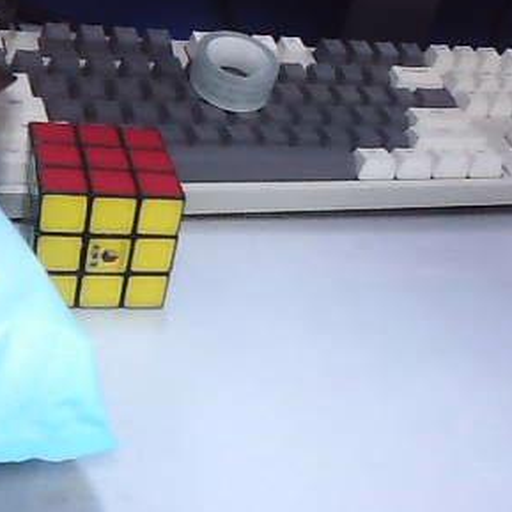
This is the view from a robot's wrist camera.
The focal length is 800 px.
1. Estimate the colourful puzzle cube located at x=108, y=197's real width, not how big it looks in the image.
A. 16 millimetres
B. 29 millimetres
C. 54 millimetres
C.
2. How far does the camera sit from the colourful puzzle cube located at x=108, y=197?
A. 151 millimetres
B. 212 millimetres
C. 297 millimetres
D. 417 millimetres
C.
